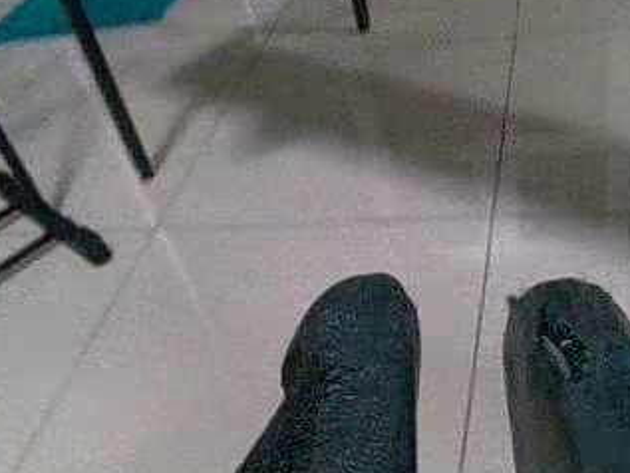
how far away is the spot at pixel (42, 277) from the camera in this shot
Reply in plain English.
The spot at pixel (42, 277) lies at roughly 1215 mm from the camera.
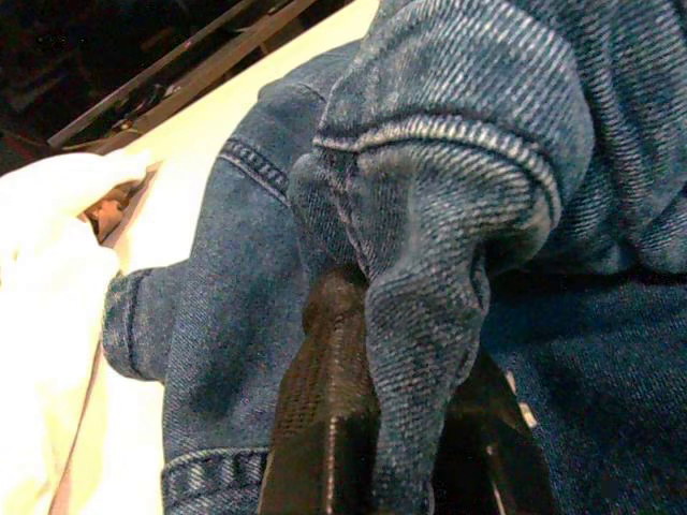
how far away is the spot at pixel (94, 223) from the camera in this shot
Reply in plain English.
The spot at pixel (94, 223) lies at roughly 387 mm from the camera.
